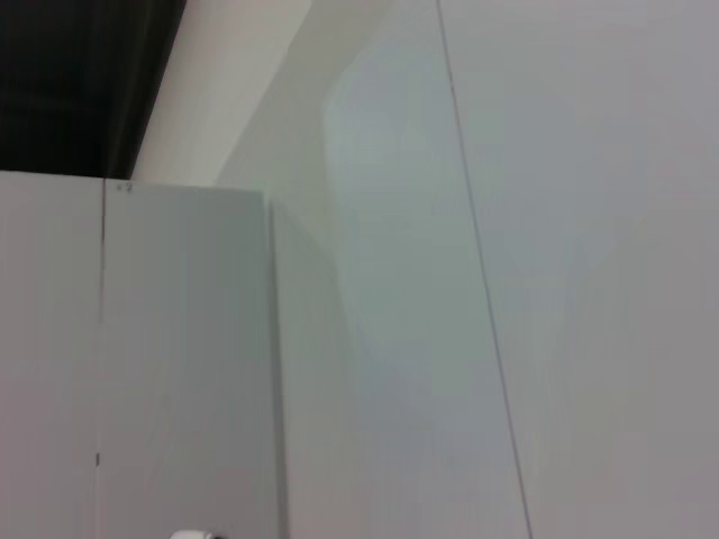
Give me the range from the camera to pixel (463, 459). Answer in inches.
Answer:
34.2 inches
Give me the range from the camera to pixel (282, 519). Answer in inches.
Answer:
60.3 inches
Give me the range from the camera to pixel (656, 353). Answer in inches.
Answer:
24.4 inches
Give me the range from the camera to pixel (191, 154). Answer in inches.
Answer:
99.5 inches
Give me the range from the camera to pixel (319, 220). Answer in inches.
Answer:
53.4 inches
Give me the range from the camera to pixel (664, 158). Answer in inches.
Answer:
24.2 inches
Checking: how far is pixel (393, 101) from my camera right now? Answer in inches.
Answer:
42.4 inches
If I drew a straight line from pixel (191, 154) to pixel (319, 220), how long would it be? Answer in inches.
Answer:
52.7 inches
